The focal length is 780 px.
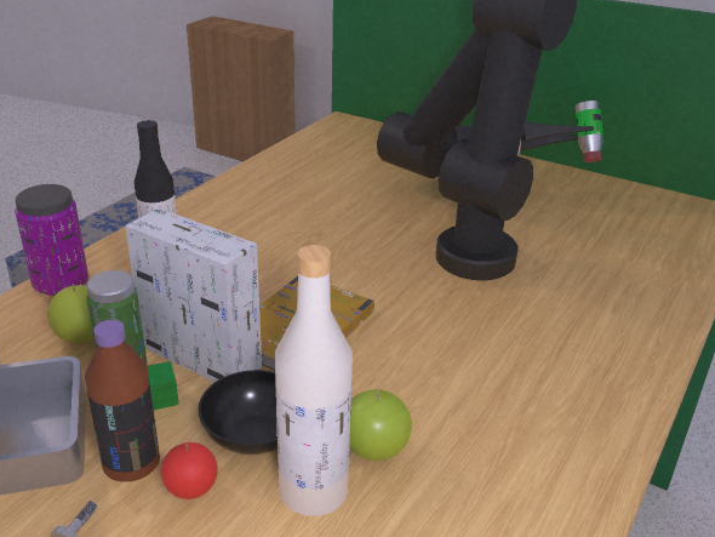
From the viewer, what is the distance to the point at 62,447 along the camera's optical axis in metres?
0.824

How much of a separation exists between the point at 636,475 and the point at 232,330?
1.619 ft

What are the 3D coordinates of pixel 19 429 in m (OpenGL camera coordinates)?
(-0.403, -0.193, -0.909)

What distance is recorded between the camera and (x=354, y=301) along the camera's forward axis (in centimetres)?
113.8

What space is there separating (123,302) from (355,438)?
1.077 ft

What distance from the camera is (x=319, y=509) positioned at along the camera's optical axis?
82.0cm

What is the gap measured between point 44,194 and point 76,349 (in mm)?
239

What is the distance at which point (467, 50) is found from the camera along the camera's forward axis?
1.183 metres

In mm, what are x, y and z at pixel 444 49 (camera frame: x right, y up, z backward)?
(181, 459, -1639)

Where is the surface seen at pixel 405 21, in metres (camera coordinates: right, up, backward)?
(0.101, 0.525, -1.656)

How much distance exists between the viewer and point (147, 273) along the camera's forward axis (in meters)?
0.975

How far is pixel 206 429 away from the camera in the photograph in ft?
2.843

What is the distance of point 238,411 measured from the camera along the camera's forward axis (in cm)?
94.7

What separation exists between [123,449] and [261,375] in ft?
0.646

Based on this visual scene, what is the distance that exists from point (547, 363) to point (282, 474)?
0.423 metres

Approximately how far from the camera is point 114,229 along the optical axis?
7.701 feet

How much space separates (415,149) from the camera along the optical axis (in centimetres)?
139.3
